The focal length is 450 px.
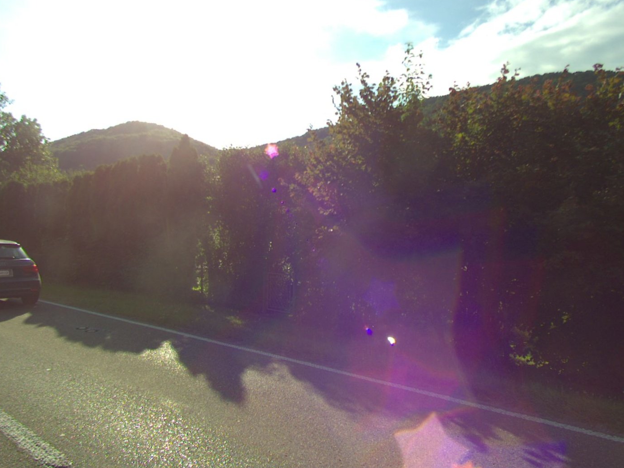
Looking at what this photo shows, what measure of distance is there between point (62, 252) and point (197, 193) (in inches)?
343

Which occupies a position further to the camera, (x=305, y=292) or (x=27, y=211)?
(x=27, y=211)

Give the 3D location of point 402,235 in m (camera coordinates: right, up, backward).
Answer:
(1.34, -0.03, -6.78)

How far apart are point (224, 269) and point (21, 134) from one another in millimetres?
30992

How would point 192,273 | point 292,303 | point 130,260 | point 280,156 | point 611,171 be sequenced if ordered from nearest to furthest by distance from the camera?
1. point 611,171
2. point 280,156
3. point 292,303
4. point 192,273
5. point 130,260

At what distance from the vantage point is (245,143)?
11.7 meters

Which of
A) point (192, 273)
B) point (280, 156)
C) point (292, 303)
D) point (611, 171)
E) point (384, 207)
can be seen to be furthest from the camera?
point (192, 273)

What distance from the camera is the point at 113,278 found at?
15.1 meters

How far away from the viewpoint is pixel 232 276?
12.4 meters

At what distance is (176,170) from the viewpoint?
43.3ft

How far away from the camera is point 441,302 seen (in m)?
8.69

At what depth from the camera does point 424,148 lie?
6440mm

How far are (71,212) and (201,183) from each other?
768 centimetres

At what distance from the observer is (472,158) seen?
29.9ft

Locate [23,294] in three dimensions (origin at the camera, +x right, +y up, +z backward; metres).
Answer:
(-5.12, -1.04, -7.84)

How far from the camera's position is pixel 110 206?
1496 cm

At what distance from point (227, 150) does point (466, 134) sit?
6078mm

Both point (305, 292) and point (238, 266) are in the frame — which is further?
point (305, 292)

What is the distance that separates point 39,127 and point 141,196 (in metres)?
29.3

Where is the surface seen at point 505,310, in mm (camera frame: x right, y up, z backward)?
(3704, -1426, -8770)

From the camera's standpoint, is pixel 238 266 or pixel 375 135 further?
pixel 238 266

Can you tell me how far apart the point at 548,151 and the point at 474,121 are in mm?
2055

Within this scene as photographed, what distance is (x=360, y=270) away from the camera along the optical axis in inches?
371
